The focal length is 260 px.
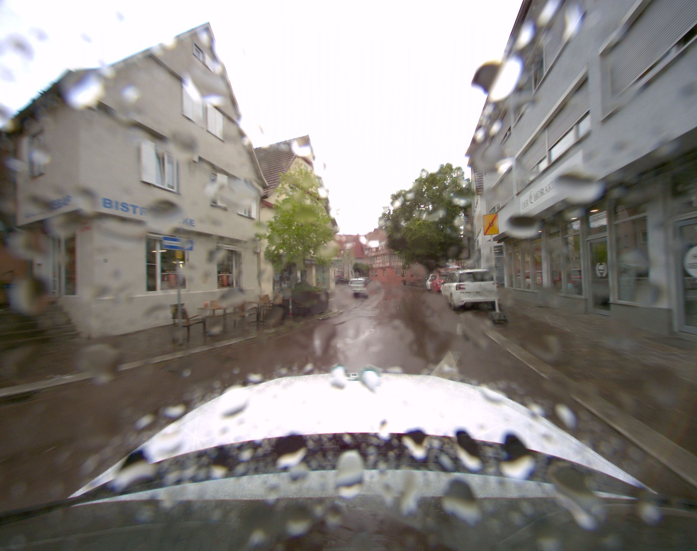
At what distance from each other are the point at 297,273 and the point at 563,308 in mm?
14748

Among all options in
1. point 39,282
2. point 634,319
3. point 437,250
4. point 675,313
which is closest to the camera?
point 675,313

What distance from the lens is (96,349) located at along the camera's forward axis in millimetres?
7087

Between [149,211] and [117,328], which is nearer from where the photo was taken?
[117,328]

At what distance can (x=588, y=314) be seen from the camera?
303 inches

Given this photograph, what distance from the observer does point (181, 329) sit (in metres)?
9.48

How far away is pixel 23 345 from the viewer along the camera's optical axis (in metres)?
6.34

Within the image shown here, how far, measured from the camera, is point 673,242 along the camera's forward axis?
5174 millimetres

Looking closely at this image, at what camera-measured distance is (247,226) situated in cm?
1306

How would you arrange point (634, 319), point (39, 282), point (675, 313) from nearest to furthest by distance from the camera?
point (675, 313) → point (634, 319) → point (39, 282)

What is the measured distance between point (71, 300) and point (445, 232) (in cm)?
2483

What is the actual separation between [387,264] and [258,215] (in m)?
37.4

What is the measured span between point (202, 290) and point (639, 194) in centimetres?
1332

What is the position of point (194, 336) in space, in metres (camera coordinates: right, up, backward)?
(-6.07, -2.34, -9.94)

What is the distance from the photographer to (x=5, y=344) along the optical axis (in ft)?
20.0

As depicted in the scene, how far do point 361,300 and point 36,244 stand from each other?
47.7 ft

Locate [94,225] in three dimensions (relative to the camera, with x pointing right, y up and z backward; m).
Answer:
(-7.17, 1.32, -7.22)

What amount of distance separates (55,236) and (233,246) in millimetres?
5595

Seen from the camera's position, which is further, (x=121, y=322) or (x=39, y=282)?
(x=39, y=282)

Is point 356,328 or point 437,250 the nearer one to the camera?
point 356,328

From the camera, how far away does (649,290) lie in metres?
5.55

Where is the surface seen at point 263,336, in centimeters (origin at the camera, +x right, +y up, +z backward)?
(-259, -178, -752)

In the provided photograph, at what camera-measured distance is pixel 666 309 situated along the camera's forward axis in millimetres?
5312
